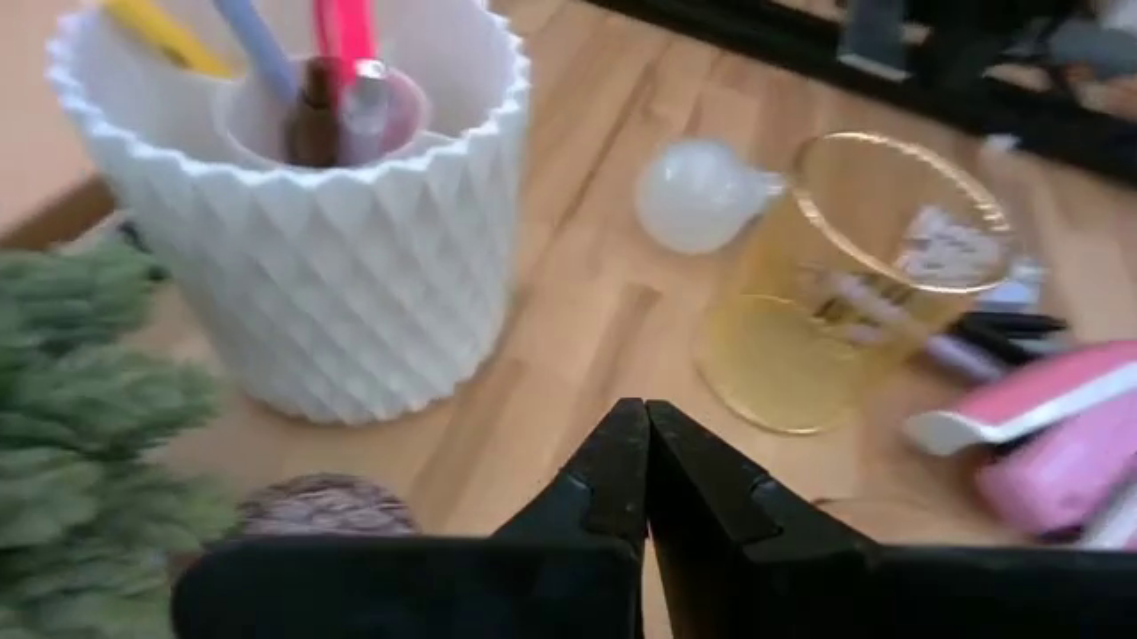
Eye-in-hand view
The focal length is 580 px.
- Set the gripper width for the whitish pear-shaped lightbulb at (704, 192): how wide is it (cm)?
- 6.1 centimeters
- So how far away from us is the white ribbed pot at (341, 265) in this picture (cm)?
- 15.2 centimeters
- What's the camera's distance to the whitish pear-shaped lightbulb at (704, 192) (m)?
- 0.294 meters
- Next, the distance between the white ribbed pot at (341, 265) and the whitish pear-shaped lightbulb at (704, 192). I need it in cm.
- 19.8 centimeters
